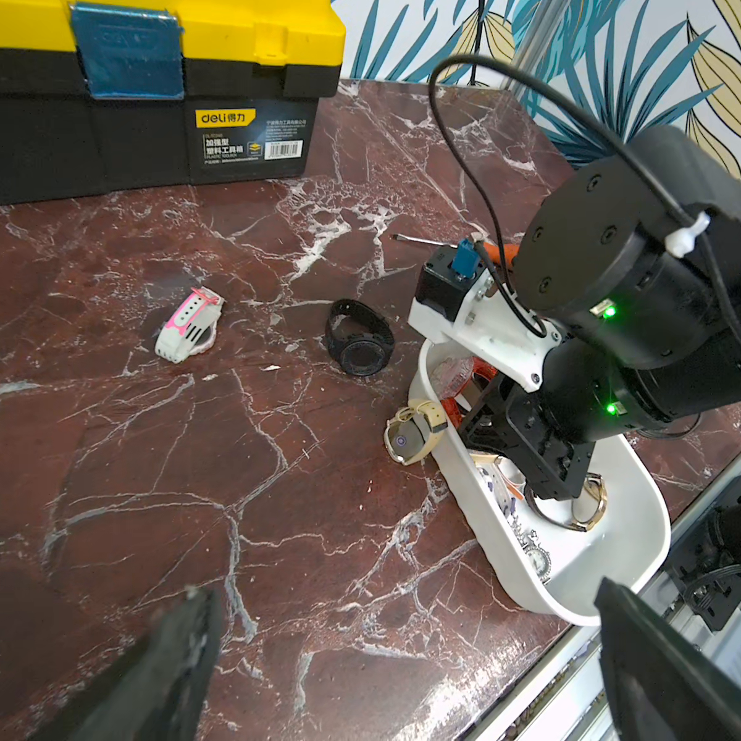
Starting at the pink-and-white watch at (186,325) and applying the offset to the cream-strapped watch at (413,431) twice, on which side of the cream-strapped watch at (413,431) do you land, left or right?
right

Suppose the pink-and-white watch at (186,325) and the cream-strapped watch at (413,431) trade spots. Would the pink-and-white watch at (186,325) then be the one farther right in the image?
yes

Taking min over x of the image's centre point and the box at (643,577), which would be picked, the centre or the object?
the centre

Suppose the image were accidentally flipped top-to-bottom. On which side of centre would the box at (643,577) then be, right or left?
right

